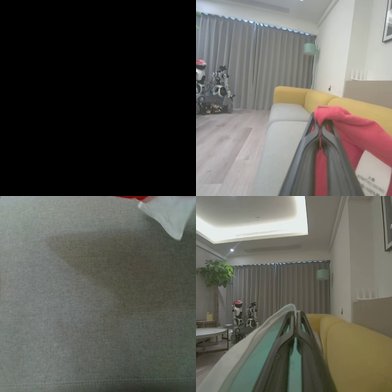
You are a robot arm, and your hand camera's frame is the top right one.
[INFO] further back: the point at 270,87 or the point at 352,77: the point at 270,87
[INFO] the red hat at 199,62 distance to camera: 3.11 metres
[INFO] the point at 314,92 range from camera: 2.19 metres
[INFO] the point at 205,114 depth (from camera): 2.77 metres
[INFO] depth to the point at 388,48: 1.31 metres
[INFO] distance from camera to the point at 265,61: 3.53 metres
